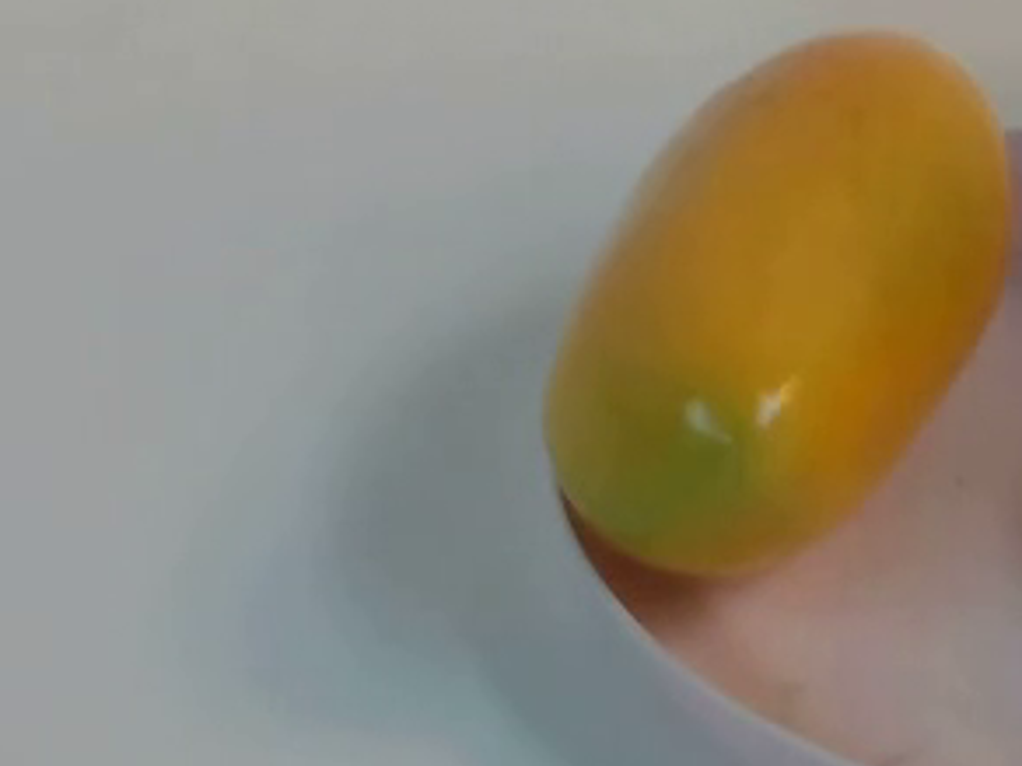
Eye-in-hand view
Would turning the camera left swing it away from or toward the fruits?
away from

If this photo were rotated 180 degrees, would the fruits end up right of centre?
no

